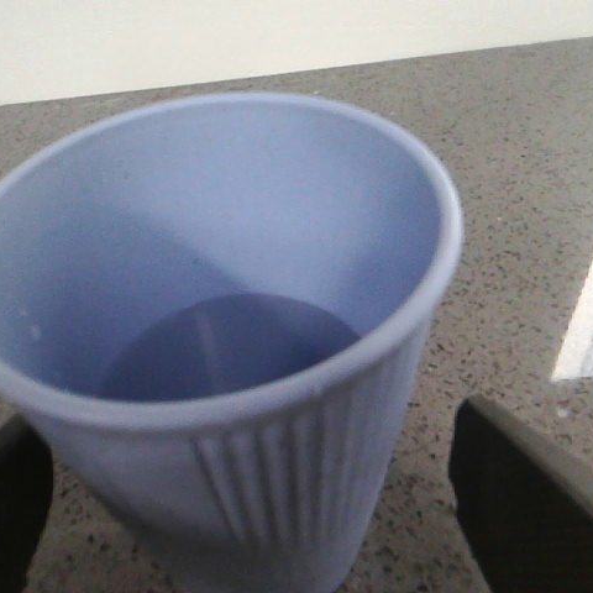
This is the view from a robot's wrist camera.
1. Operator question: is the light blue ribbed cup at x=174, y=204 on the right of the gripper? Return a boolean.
false
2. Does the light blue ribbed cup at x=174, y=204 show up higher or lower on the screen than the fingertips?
In the photo, the light blue ribbed cup at x=174, y=204 appears higher than the fingertips.
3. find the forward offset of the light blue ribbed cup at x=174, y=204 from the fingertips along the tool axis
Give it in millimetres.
Roughly 36 millimetres ahead of the tips.
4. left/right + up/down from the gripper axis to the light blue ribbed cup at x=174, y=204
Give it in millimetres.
You'd move 18 millimetres to the left and 40 millimetres up.
